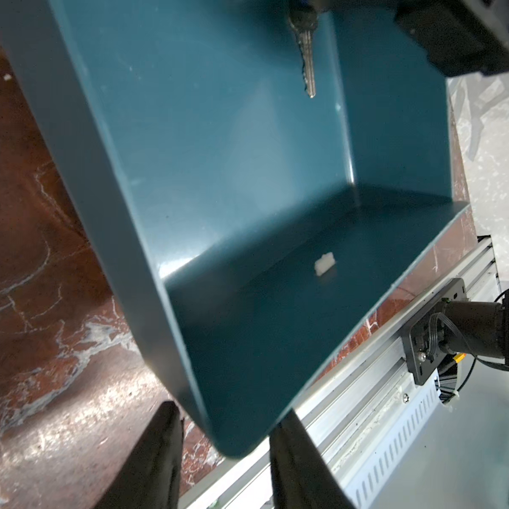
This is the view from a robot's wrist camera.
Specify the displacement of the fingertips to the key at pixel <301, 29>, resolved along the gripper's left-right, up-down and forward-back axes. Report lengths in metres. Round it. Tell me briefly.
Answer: 0.04m to the right, 0.12m up and 0.14m forward, gripper frame.
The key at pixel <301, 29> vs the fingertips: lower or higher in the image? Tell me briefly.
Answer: In the image, the key at pixel <301, 29> appears higher than the fingertips.
